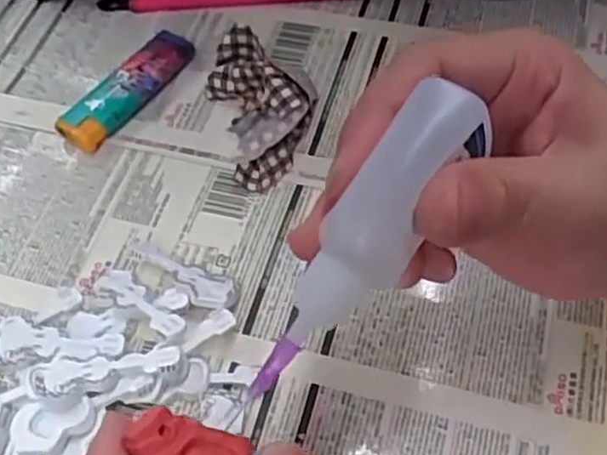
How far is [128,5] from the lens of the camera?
0.376m

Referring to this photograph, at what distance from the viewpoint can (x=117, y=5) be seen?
0.377 meters

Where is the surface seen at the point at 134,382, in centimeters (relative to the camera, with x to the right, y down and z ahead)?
(-6.1, 5.6, 23.9)

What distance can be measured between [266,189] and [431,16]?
14.0 centimetres

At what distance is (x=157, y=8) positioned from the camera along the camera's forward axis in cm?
37.6

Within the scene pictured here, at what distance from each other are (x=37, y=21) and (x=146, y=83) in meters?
0.093

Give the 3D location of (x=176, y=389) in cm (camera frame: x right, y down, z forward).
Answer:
(-4.7, 6.0, 24.8)

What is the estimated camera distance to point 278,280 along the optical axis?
0.904ft

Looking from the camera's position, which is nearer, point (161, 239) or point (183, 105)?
point (161, 239)

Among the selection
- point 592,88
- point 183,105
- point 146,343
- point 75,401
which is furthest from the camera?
point 183,105

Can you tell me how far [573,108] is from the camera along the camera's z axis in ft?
0.623

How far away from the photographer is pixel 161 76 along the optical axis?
13.25 inches

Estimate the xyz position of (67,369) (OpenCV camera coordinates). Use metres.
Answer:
(-0.084, 0.051, 0.239)

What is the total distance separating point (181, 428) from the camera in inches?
6.82

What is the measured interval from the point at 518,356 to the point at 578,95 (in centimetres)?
10.7

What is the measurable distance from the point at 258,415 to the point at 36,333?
9.1 cm

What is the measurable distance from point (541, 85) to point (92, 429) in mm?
180

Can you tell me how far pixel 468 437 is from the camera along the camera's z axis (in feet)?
0.788

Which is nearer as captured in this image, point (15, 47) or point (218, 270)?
point (218, 270)

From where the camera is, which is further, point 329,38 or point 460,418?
point 329,38

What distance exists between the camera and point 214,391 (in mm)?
247

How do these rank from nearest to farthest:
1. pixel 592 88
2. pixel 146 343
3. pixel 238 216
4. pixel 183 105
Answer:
pixel 592 88, pixel 146 343, pixel 238 216, pixel 183 105

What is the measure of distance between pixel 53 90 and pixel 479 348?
0.239m
